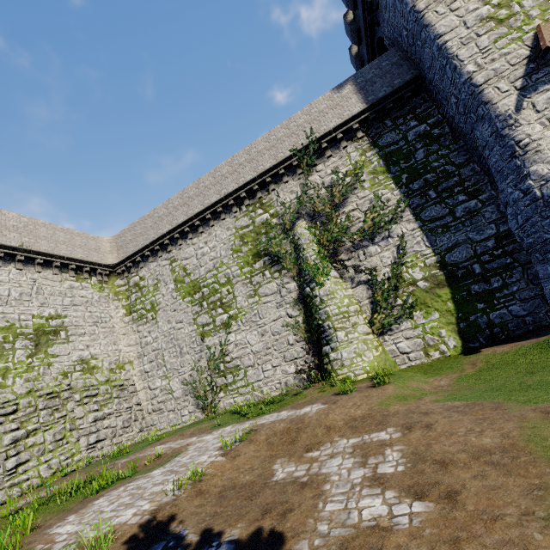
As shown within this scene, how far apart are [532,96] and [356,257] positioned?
923 centimetres

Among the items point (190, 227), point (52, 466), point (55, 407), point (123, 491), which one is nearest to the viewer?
point (123, 491)

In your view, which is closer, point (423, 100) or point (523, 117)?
point (523, 117)

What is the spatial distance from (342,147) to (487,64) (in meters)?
6.98

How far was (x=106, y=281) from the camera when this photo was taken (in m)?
21.7

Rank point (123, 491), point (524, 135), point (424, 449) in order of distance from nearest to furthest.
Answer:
point (424, 449) < point (123, 491) < point (524, 135)

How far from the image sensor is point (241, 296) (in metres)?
17.7

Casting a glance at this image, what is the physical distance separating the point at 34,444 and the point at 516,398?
1968 centimetres

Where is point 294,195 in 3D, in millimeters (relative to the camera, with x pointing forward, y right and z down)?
(17312, 1217, -5004)

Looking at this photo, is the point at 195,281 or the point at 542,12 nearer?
the point at 542,12

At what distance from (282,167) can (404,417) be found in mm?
14956

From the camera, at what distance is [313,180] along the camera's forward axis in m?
17.0

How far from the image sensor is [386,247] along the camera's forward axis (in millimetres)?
14680

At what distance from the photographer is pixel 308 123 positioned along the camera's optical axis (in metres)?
17.1

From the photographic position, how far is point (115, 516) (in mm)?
6406

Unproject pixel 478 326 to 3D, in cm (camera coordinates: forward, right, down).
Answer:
(1258, 930, 234)

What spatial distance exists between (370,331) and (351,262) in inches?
151

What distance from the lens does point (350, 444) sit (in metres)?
7.09

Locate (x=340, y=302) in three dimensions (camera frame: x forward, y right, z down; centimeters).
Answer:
(1424, 340, 140)

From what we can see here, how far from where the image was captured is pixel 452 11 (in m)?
12.2

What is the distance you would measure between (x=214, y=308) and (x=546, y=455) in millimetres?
16316

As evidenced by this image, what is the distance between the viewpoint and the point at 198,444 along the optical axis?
36.6ft

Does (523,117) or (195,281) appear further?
(195,281)
